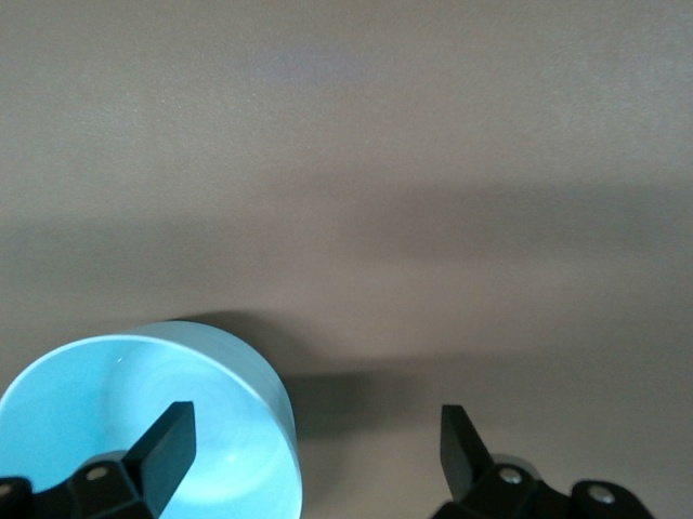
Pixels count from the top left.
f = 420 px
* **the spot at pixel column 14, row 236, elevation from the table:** 0.0 cm
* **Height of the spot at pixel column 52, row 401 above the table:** 2.6 cm
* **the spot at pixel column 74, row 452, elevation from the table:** 1.7 cm
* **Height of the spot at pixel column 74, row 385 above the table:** 1.9 cm
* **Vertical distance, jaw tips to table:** 2.4 cm
